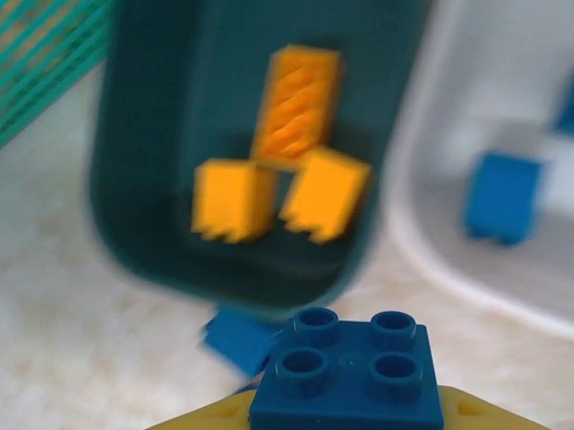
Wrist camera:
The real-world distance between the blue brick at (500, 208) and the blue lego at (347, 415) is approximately 6.4in.
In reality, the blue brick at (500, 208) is 1.2in wide.
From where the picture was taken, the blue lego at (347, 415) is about 2.7in away.
